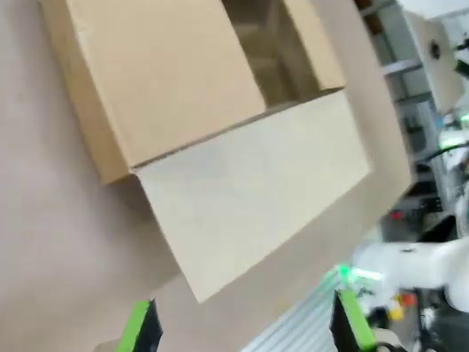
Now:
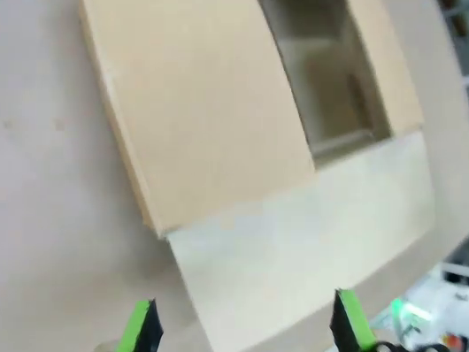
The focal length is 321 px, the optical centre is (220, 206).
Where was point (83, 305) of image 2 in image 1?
[51, 277]
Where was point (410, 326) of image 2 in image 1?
[363, 290]
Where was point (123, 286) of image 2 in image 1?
[89, 253]
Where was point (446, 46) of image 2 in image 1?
[361, 30]
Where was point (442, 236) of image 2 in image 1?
[377, 196]
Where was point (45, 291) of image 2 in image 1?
[11, 265]
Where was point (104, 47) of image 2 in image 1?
[77, 11]
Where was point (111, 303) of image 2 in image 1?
[78, 272]
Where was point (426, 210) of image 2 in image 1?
[360, 159]
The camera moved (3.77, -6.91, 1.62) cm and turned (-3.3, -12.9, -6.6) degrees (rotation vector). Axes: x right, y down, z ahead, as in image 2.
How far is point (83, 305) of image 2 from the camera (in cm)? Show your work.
In image 1: (51, 277)
Lens distortion: too large to triangulate
Depth ≈ 31.8 cm
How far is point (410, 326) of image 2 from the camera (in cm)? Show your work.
In image 1: (363, 290)
Lens distortion: too large to triangulate
Depth ≈ 67.0 cm
